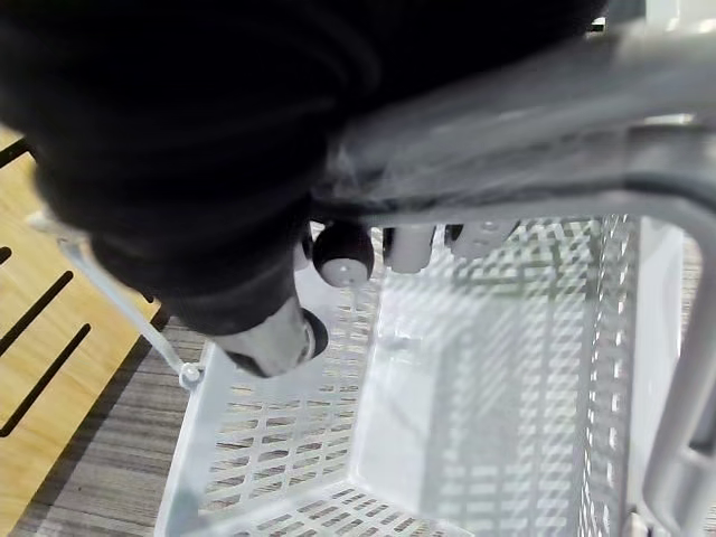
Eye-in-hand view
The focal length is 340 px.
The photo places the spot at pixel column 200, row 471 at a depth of 20.8 cm.
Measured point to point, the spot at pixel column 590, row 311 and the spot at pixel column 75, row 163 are 38.7 cm apart.
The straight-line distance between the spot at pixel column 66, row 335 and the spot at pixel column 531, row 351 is 72.4 cm.
